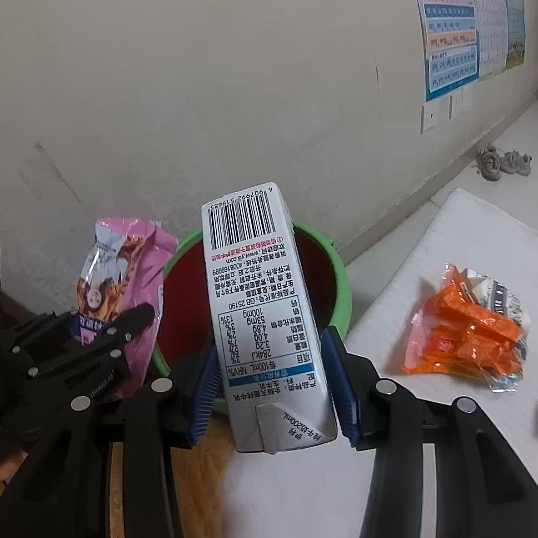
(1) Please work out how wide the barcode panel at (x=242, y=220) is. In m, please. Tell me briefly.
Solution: Best guess: 0.027m.
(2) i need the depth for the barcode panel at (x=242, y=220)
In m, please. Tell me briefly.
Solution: Roughly 0.114m from the viewpoint.
